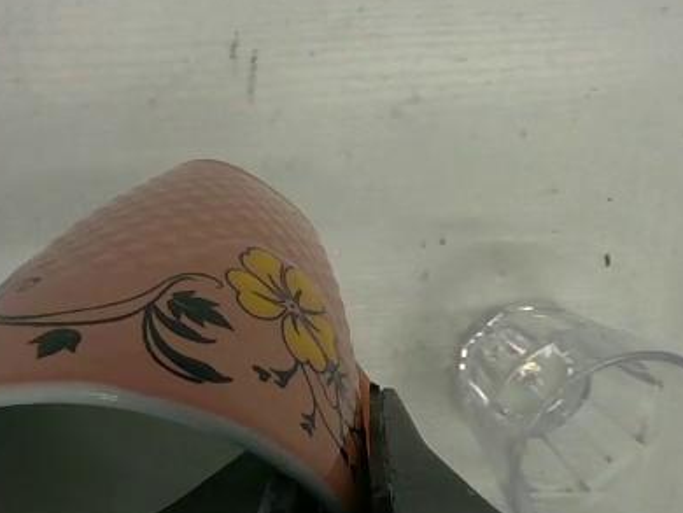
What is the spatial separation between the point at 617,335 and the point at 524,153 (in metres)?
0.098

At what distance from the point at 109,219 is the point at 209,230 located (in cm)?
2.1

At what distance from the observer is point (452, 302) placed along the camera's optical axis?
29.4 centimetres

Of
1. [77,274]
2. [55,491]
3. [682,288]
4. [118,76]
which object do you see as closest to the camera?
[77,274]

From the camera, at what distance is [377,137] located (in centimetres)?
27.6

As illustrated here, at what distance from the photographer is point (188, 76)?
262 millimetres

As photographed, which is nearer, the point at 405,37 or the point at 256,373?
the point at 256,373

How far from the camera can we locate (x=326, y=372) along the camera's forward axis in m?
0.122

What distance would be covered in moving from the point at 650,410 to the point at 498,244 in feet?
0.392

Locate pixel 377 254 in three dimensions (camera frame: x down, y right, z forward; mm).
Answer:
(0, 15, 286)

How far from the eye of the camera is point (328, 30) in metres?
0.265

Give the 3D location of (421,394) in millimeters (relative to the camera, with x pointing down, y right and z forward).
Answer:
(62, 36, 300)

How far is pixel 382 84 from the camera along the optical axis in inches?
10.70

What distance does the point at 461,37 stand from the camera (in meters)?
0.272

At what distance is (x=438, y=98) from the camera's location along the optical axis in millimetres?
276

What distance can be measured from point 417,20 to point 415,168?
56 mm

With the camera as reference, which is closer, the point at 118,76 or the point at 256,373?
the point at 256,373
